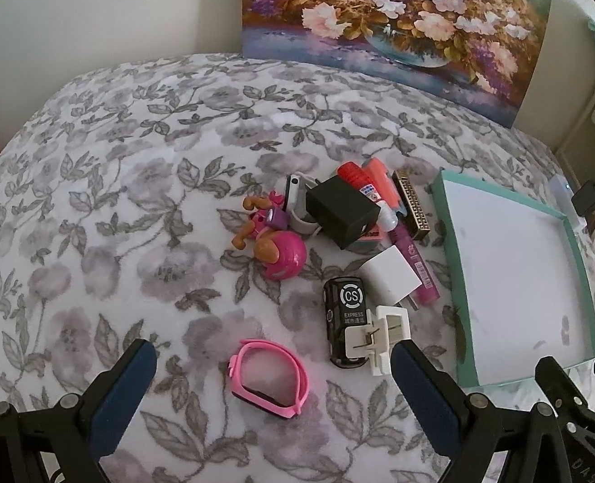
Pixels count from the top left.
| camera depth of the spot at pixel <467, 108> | 45.5 cm |
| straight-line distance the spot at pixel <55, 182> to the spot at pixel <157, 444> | 36.2 cm |
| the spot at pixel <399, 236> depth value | 25.8 cm |
